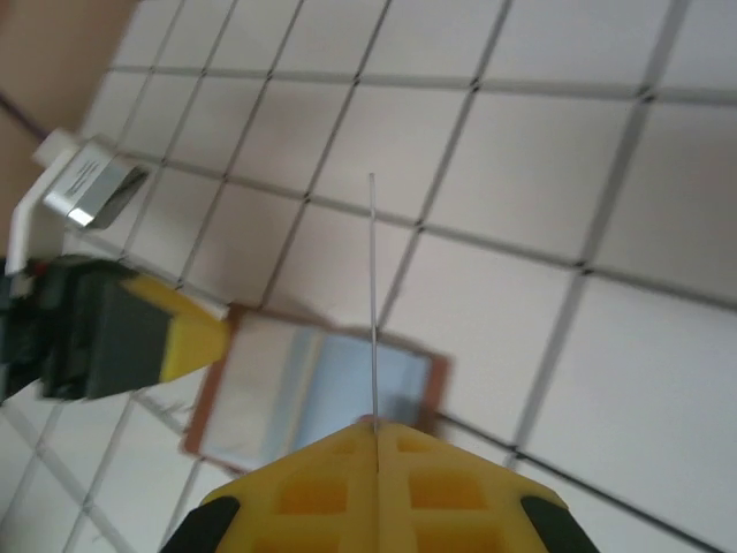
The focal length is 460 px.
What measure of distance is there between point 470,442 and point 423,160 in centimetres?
17.6

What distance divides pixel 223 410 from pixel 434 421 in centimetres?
13.8

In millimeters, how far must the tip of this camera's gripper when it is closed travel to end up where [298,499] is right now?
25

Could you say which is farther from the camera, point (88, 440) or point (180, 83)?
point (180, 83)

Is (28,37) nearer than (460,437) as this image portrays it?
No

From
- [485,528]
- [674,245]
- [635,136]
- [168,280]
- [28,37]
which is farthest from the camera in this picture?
[28,37]

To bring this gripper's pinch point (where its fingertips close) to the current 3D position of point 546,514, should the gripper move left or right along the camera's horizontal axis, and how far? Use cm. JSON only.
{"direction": "right", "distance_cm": 2.1}

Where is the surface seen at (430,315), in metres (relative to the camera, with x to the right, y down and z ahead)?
(0.037, 0.020, 0.269)

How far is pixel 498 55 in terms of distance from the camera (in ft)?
0.953

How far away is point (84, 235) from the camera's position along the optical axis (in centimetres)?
49.4

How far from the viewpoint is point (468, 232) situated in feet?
0.887

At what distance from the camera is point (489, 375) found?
0.243 meters

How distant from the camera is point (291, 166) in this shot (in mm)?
358

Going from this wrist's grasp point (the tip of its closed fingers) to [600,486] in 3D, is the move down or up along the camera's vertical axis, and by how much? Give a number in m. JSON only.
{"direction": "down", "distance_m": 0.060}

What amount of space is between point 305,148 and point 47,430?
1.206ft

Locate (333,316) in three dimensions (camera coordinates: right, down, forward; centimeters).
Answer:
(-2.3, 2.3, 30.3)

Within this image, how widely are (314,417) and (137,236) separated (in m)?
0.282

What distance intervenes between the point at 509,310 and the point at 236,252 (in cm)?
22.0

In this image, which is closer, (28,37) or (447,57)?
(447,57)

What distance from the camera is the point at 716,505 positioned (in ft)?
0.608

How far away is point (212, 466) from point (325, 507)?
28.6 cm

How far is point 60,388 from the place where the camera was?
217 mm

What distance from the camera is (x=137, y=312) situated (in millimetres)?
221

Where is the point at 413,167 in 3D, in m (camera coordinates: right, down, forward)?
(0.030, -0.075, 0.301)

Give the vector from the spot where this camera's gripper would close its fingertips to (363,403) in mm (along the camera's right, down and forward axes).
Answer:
(-5, 37, 173)

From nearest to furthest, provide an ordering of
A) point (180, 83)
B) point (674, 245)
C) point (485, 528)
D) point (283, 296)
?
point (485, 528), point (674, 245), point (283, 296), point (180, 83)

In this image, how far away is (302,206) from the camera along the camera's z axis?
342 millimetres
